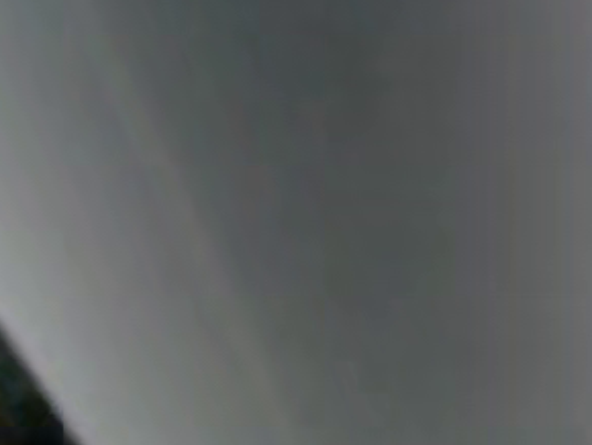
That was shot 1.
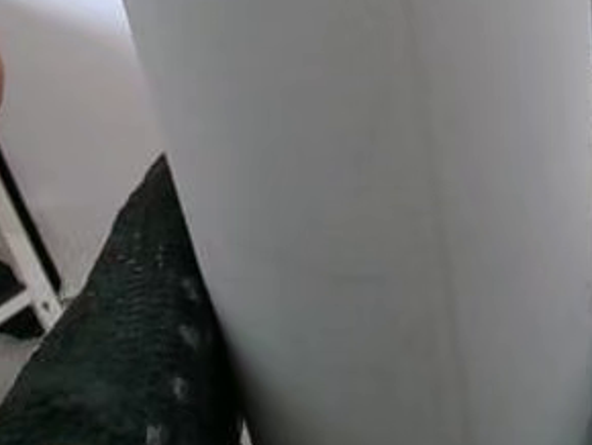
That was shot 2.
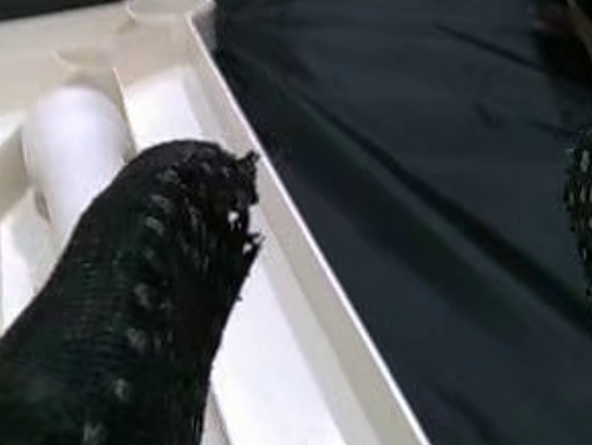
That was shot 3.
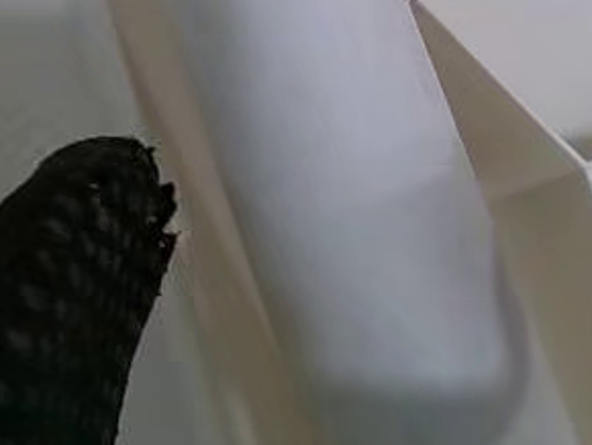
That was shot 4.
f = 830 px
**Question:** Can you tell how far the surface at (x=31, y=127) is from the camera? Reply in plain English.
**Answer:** From the lens, the surface at (x=31, y=127) is about 0.137m away.

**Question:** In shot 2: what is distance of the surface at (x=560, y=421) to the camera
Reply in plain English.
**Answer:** The distance between the lens and the surface at (x=560, y=421) is 0.066m.

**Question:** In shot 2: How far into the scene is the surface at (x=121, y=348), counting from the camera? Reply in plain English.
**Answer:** Looking through the camera, the surface at (x=121, y=348) is about 0.061m away.

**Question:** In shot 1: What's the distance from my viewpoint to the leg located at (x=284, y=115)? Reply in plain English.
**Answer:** Measured from the camera, the leg located at (x=284, y=115) is 0.045m away.

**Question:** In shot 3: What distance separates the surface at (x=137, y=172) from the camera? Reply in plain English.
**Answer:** In camera coordinates, the surface at (x=137, y=172) has a depth of 0.086m.

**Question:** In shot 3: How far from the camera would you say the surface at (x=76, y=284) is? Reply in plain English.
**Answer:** Measured from the camera, the surface at (x=76, y=284) is 0.070m away.

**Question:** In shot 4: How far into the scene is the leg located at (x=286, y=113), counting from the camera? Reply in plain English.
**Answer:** The z-distance from the camera to the leg located at (x=286, y=113) is 0.103m.

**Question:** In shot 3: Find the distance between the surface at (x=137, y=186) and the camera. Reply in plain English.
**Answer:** The surface at (x=137, y=186) lies at roughly 0.083m from the camera.

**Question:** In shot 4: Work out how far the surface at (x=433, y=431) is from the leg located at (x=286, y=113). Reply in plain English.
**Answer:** The vector from the surface at (x=433, y=431) to the leg located at (x=286, y=113) has a length of 0.042m.

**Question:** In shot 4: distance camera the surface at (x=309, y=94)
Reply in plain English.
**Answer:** Relative to the camera, the surface at (x=309, y=94) sits at a depth of 0.103m.

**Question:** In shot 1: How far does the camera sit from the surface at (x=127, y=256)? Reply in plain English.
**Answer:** The distance from the camera to the surface at (x=127, y=256) is 0.052m.

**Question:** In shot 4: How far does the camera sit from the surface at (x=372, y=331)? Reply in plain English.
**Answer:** The picture puts the surface at (x=372, y=331) at a depth of 0.101m.

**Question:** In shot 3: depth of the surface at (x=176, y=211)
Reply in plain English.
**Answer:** The depth of the surface at (x=176, y=211) is 0.082m.

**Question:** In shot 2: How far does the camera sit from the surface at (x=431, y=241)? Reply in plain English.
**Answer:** From where the picture was taken, the surface at (x=431, y=241) is about 0.057m away.

